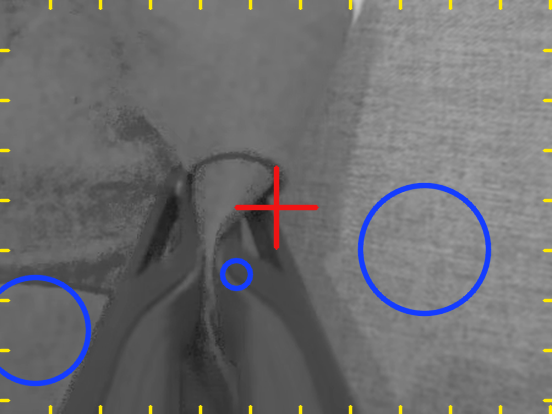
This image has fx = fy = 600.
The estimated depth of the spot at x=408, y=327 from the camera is 4.9 in.
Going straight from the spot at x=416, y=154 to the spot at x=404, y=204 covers 0.4 in.
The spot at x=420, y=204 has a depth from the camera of 5.0 in.
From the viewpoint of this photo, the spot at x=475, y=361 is 4.7 in away.
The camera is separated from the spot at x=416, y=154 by 5.1 in.
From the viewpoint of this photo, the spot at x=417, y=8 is 5.5 in away.
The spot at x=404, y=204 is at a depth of 5.1 in.
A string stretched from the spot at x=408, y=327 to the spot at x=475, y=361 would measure 0.5 in.
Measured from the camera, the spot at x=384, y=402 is 4.8 in away.
